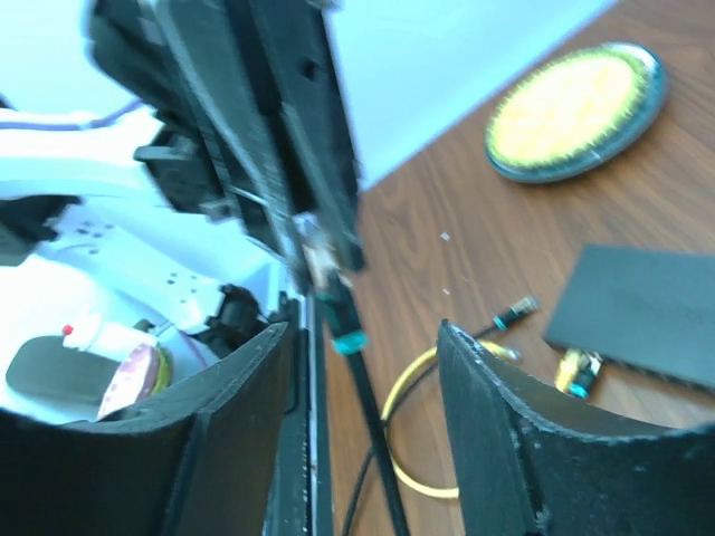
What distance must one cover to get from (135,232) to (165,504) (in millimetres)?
875

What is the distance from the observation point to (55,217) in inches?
17.14

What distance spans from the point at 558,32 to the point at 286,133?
652 mm

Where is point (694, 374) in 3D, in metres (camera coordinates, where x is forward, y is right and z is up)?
(0.295, 0.223, -0.068)

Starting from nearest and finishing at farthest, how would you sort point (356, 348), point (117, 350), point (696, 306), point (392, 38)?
point (356, 348)
point (696, 306)
point (392, 38)
point (117, 350)

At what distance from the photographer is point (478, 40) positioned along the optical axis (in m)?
0.648

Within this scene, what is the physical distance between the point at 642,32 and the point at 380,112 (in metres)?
0.365

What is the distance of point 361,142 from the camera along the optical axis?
74.1 cm

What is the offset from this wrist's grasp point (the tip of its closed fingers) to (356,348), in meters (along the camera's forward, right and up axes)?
(0.003, -0.002, -0.008)

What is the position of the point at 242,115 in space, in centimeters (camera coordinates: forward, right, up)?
(15.9, -4.5, 5.8)

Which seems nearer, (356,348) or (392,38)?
(356,348)

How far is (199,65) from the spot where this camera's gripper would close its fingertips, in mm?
114

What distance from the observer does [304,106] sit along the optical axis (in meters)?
0.161

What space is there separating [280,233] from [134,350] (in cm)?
89.6

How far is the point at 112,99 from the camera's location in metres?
0.623

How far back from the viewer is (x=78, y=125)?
33.5 cm

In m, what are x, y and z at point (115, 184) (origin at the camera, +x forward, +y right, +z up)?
(0.334, -0.192, 0.069)

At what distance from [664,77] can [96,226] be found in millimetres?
614

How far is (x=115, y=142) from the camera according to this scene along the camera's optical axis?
1.047 feet

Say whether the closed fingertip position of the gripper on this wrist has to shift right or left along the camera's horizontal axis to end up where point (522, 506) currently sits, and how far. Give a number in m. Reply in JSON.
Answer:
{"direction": "right", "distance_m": 0.026}

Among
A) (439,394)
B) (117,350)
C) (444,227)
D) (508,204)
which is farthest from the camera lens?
(117,350)

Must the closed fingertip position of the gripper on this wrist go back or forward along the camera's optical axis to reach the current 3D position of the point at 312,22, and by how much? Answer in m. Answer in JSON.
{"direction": "forward", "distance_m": 0.019}

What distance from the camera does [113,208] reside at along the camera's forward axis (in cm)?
75.8

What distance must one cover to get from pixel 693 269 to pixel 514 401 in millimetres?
332

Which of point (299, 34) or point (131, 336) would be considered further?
point (131, 336)

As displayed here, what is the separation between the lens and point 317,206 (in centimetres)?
15.3

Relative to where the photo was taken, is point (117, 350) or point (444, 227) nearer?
point (444, 227)
